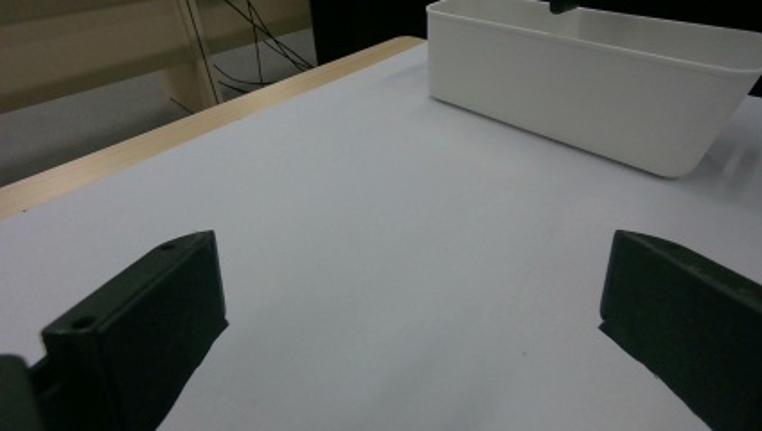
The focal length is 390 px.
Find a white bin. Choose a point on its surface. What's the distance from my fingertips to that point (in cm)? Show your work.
Where the fingertips would meet: pixel (413, 241), depth ~ 11.4 cm
White bin: pixel (628, 85), depth ~ 30.3 cm
Ahead = object depth - fingertip depth = 30.3 - 11.4 = 18.9 cm
Right of the fingertips ~ 18.4 cm
Down from the fingertips ~ -11.0 cm
Total distance = sqrt(ahead**2 + right**2 + down**2) = sqrt(18.9**2 + 18.4**2 + (-11.0)**2) = 28.6 cm
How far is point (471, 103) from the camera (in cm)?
41.0
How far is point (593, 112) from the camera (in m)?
0.33
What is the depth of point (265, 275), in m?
0.26
